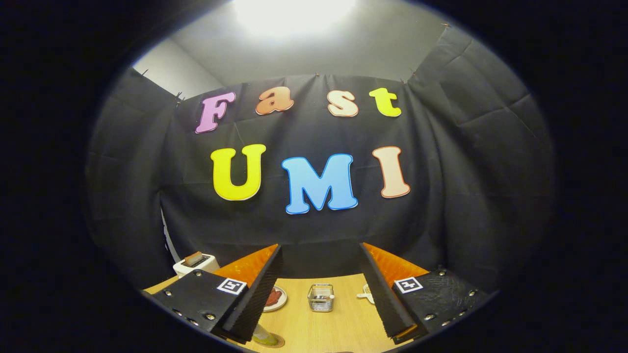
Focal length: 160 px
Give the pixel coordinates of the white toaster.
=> column 196, row 264
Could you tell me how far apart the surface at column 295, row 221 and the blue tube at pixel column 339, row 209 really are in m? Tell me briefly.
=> I can't answer that: there isn't a blue tube in the photo.
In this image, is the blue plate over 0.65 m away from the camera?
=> I can't answer that: there isn't a blue plate in the photo.
